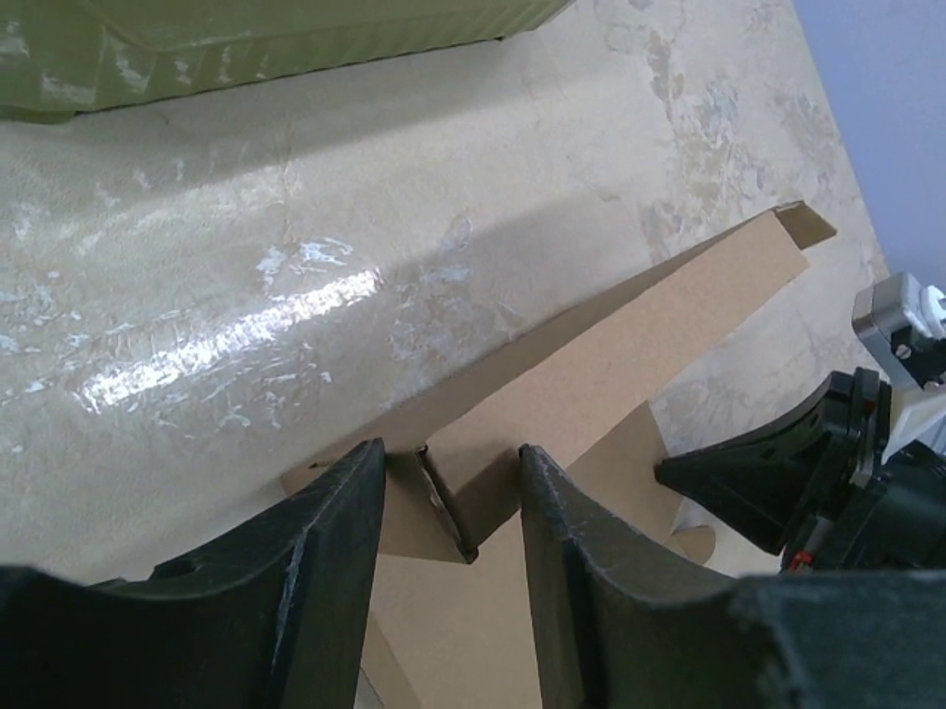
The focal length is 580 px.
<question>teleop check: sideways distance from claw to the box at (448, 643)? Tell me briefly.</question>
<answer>Around 0.3 inches left.</answer>
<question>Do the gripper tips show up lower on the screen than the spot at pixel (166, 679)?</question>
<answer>No.</answer>
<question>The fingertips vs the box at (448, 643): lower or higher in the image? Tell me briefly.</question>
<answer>In the image, the fingertips appear higher than the box at (448, 643).</answer>
